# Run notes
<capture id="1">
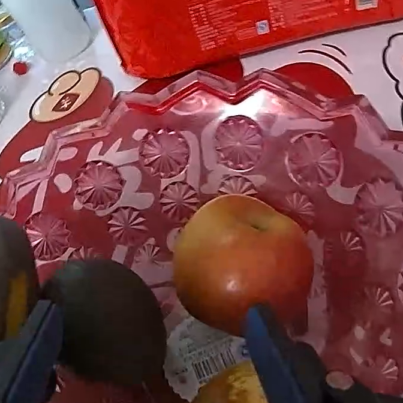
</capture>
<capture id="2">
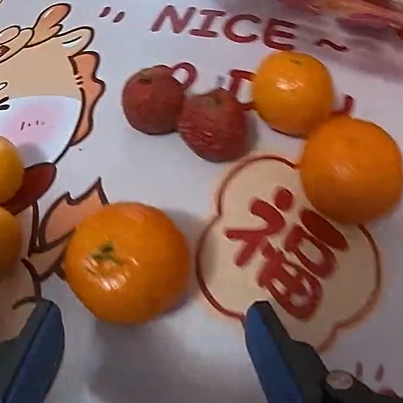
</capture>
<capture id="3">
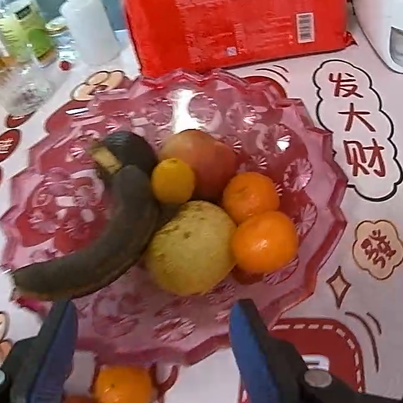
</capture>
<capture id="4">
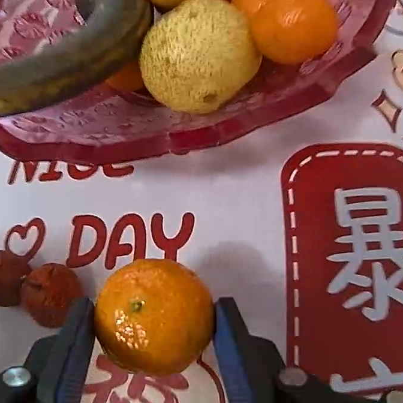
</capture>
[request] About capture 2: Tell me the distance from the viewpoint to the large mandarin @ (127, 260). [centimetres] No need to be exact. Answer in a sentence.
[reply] I'd estimate 12 centimeters.
